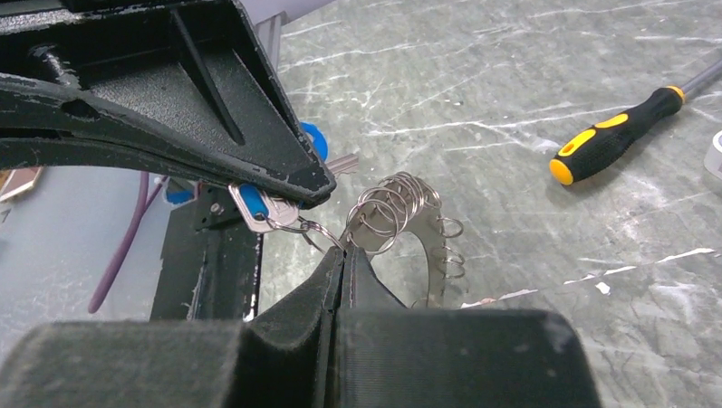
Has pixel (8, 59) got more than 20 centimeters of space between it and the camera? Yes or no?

No

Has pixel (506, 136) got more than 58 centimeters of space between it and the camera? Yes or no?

No

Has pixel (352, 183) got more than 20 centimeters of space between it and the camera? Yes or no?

Yes

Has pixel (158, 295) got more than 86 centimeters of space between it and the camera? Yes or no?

No

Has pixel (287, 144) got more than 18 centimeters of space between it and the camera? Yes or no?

No

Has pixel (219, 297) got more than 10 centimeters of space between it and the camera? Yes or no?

Yes

